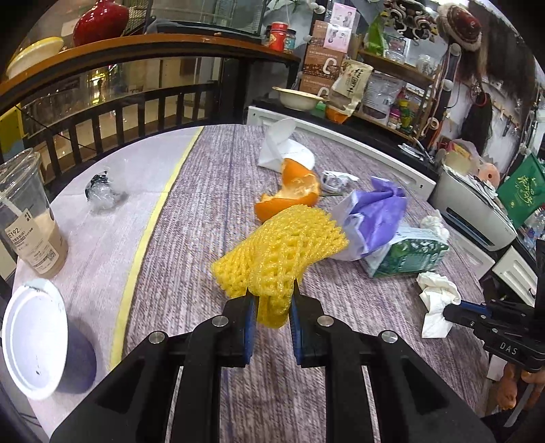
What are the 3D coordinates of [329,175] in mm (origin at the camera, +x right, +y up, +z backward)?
(85, 82, -305)

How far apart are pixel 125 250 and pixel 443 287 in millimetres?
342

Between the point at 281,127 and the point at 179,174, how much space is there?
185mm

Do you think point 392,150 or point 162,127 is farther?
point 162,127

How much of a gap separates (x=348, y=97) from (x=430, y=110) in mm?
448

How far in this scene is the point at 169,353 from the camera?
0.06 meters

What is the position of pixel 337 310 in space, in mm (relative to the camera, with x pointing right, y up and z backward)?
(60, -76, -179)

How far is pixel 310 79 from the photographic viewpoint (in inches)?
31.98

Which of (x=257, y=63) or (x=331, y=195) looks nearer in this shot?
(x=331, y=195)

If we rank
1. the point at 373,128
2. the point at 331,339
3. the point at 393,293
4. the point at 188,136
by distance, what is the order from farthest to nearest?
1. the point at 373,128
2. the point at 188,136
3. the point at 393,293
4. the point at 331,339

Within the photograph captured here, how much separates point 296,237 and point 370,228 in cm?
10.2

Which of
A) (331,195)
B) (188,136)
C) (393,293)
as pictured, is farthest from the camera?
(188,136)

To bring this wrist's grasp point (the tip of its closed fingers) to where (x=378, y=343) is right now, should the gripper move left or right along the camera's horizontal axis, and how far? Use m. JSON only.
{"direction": "right", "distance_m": 0.040}

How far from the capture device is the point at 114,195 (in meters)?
0.21

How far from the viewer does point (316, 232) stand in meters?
0.12

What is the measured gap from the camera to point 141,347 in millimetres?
55

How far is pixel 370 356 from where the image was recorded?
0.06 meters

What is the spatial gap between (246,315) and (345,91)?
2.620 ft

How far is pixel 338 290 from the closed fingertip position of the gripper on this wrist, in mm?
96

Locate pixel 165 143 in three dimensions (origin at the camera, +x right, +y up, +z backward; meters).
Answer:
(-0.239, 0.190, -0.392)

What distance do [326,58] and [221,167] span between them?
0.84 m

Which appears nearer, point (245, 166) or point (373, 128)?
point (245, 166)

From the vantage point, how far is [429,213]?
1.199 ft

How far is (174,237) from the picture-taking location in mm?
210

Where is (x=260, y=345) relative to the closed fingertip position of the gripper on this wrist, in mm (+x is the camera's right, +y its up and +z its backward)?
(-10, -56, -14)

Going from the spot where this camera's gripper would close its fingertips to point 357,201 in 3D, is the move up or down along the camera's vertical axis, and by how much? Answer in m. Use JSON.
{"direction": "up", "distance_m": 0.059}

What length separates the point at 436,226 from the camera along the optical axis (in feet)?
0.88
